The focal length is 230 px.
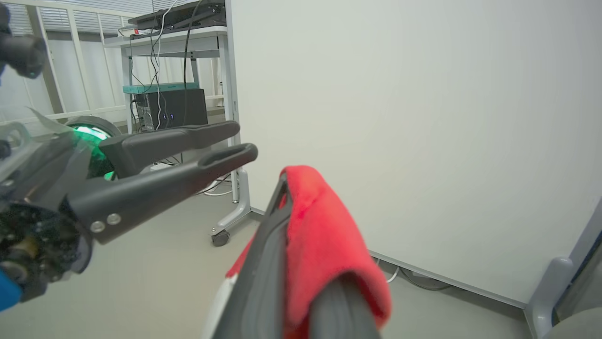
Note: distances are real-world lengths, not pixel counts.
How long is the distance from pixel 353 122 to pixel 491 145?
1.035ft

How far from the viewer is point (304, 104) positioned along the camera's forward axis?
2.258 feet

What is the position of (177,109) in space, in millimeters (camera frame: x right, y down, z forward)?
(-912, -440, 1722)

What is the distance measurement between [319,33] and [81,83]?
2.721 metres

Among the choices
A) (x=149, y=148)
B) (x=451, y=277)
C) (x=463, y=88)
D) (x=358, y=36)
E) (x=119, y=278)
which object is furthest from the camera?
(x=119, y=278)

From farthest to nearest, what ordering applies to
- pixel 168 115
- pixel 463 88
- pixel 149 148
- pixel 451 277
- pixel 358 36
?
pixel 168 115
pixel 451 277
pixel 358 36
pixel 463 88
pixel 149 148

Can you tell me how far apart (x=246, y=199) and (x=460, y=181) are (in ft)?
2.421

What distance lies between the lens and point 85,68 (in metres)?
2.163

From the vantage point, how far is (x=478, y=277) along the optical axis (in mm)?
597

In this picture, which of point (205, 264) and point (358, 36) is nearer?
point (358, 36)

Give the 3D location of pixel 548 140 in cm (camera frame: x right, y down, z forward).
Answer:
(50.2, -5.6, 43.7)

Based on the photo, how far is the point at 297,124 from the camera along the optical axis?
2.377 ft

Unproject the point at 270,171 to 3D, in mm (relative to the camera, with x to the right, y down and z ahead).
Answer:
(-104, 11, 850)

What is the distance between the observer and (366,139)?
629 millimetres

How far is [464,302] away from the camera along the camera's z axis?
65.4cm

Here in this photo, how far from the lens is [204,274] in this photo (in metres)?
0.741

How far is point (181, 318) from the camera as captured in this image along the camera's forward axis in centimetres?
60.2

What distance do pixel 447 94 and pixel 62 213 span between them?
24.42 inches

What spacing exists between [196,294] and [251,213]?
44.3 cm

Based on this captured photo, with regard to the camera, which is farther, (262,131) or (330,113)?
(262,131)

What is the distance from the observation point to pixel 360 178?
67.7 cm

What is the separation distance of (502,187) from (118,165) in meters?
0.680

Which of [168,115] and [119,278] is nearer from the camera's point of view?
[119,278]
